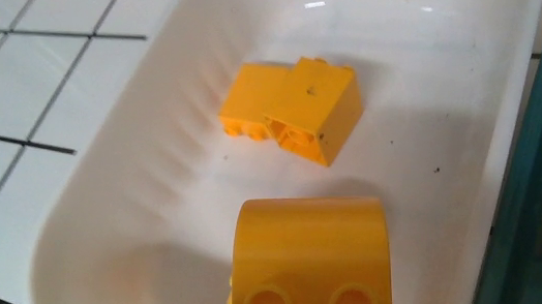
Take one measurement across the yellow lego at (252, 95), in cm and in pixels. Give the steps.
True size ≈ 4.1 cm
Endpoints: (242, 133), (261, 64)
Size in the image = sqrt((261 - 242)^2 + (133 - 64)^2) = 72 px
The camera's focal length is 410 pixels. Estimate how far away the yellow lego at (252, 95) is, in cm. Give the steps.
Distance from the camera = focal length * true size / size in the image = 410 * 4.1 / 72 = 23.3 cm
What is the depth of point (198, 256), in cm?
21.0
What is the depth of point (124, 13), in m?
0.32
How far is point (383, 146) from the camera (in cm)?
20.9
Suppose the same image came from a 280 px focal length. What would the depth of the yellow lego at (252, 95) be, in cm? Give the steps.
Distance from the camera = focal length * true size / size in the image = 280 * 4.1 / 72 = 15.9 cm
